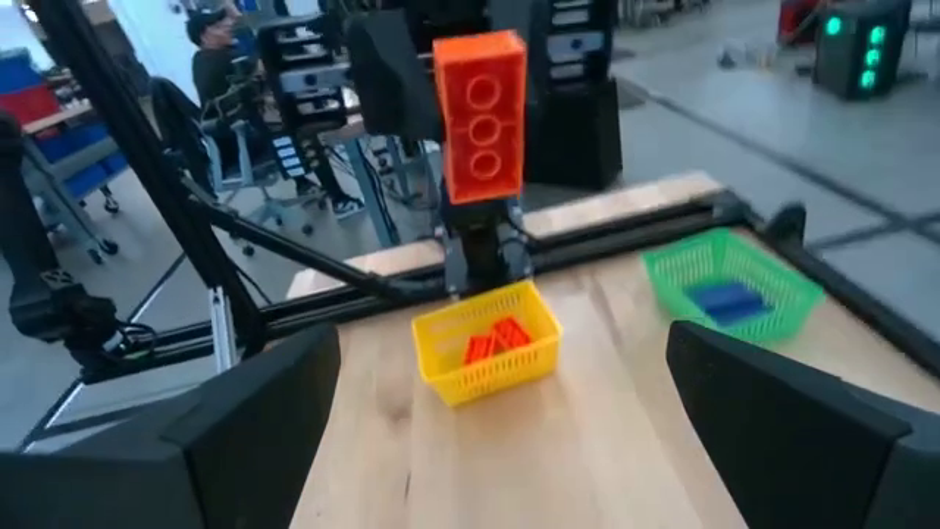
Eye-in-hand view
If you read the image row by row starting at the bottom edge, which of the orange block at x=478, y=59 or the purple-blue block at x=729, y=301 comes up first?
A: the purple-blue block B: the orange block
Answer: A
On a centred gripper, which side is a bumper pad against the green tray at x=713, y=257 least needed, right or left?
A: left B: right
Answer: A
